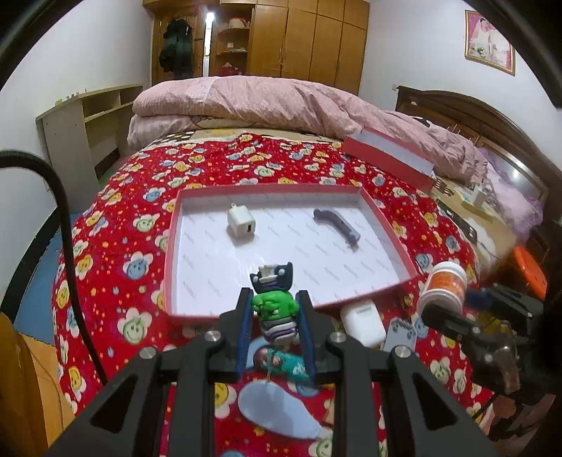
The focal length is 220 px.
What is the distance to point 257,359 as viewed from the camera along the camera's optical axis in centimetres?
16.8

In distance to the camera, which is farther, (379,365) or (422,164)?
(422,164)

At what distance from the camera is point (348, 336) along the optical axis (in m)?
0.077

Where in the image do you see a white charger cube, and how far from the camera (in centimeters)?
(240, 221), 24.7 centimeters

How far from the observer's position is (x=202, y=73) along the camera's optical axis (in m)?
2.270

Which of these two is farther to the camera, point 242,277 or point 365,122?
point 365,122

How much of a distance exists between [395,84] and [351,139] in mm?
2345

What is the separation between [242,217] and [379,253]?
7.63 inches

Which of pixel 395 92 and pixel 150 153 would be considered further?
pixel 395 92

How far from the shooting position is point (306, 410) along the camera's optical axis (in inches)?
5.49

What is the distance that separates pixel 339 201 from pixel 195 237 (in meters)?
0.225

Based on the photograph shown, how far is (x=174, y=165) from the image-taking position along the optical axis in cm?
39.2

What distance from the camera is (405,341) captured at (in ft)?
0.638

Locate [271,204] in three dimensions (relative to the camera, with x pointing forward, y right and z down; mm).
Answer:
(310, -1, -52)

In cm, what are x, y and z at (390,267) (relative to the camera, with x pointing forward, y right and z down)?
(26.3, 16.4, 3.8)

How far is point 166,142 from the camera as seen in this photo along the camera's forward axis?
0.521 metres

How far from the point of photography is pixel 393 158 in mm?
465

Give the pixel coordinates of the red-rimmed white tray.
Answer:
[270,188]

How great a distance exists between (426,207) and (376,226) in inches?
7.95

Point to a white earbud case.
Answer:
(362, 322)

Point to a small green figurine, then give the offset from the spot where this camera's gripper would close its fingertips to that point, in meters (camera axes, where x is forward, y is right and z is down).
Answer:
(273,308), offset (-0.027, 0.001, -0.001)
